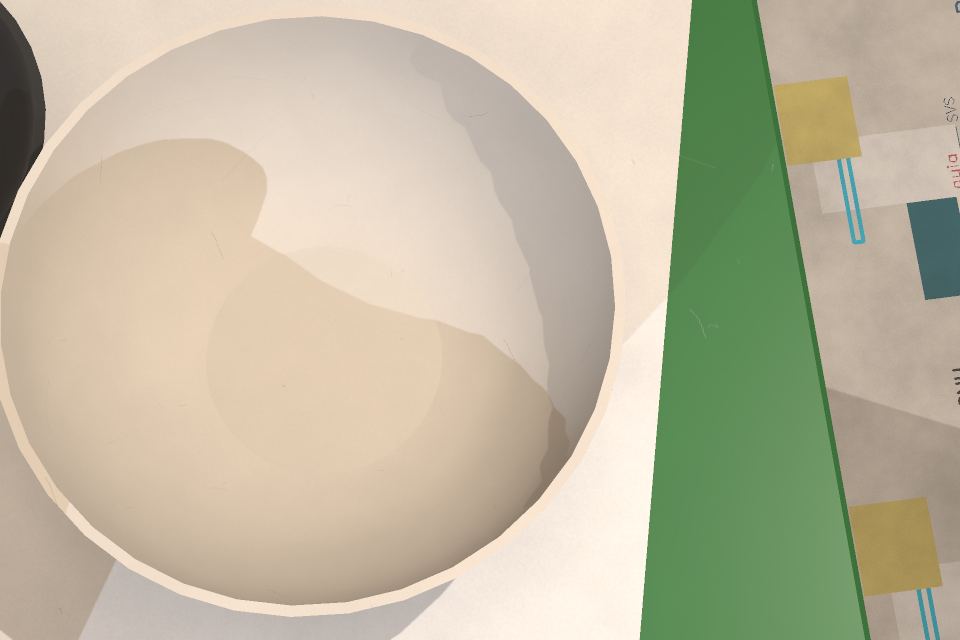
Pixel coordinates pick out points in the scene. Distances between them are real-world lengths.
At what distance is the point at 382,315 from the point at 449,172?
47mm

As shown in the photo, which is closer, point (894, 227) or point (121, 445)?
point (121, 445)

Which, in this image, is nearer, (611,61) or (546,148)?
(546,148)

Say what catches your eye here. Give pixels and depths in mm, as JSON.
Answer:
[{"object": "bowl", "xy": [308, 311], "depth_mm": 702}]

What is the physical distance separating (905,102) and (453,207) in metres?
0.978

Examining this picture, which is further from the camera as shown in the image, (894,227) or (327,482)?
(894,227)

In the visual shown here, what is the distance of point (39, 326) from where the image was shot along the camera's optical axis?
26.05 inches

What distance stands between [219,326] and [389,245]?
56 millimetres

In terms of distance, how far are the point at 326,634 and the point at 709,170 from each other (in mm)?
182

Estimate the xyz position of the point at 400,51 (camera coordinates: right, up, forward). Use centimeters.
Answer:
(-2.3, 7.7, 67.2)

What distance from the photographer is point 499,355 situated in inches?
27.19

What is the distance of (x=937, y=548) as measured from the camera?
60.37 inches

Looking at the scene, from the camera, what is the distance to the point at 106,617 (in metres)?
0.681

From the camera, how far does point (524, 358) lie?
0.684 m

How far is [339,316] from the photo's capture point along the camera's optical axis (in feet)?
2.301

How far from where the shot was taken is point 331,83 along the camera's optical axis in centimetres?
68.8

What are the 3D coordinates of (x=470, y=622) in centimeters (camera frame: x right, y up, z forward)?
(-0.3, -8.7, 67.9)

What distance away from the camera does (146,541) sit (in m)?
0.645
